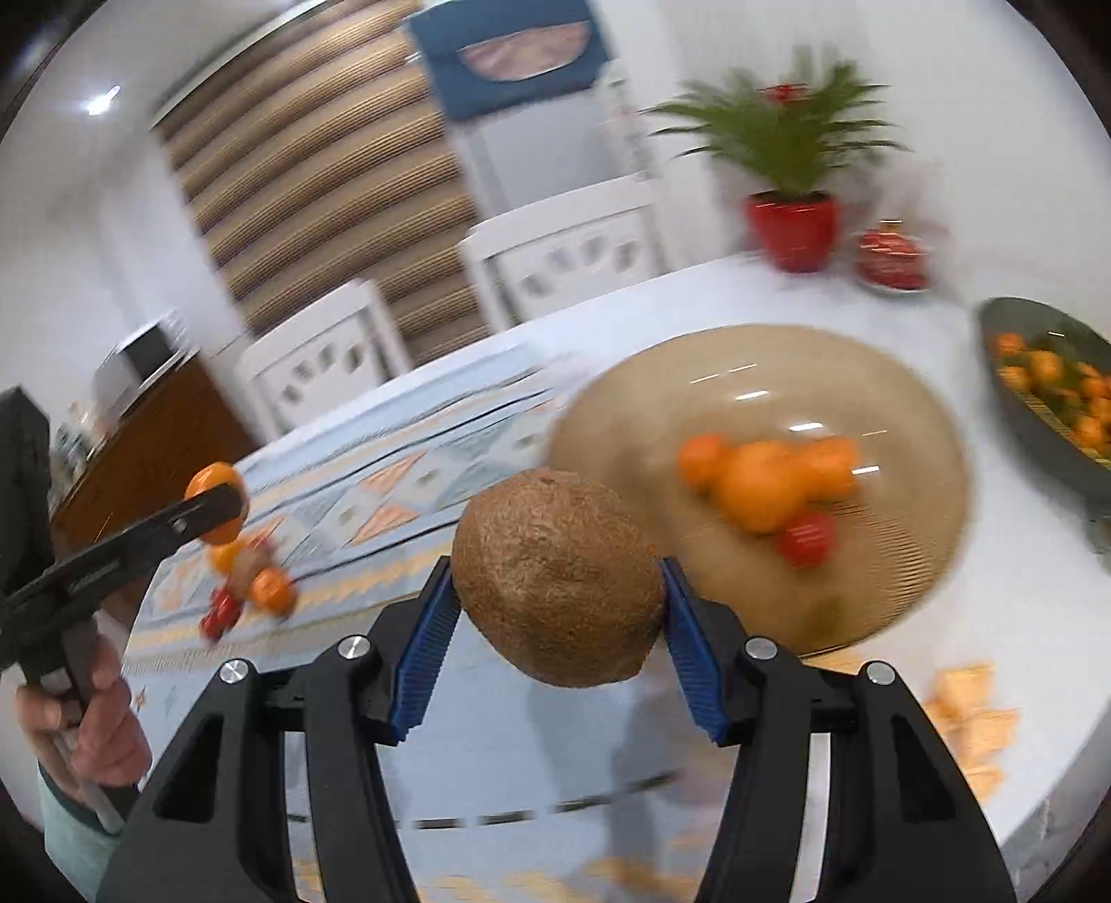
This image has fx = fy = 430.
A list sorted from nearest to farthest from the camera puts the brown kiwi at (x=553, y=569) before the potted plant. Is that order wrong or correct?
Answer: correct
With view-space z negative in front of the camera, would the potted plant or the large orange at (x=757, y=490) have a z of smaller magnitude? Answer the large orange at (x=757, y=490) or the potted plant.
Answer: the large orange
A curtain is lowered over the photo from its top edge. Which of the potted plant or the small red fruit at (x=807, y=537) gets covered first?
Answer: the potted plant
If you faced the camera, which of your ears, right or left, would be nearer to the wooden sideboard at (x=202, y=437)?
Answer: right
Which direction should the large orange at (x=757, y=490) be pushed, away from the camera or toward the camera, so it ends up the same distance from the lens as the brown kiwi?
Answer: toward the camera
After rotating the image 180 degrees, would the brown kiwi be shown higher than the potted plant?
Answer: yes
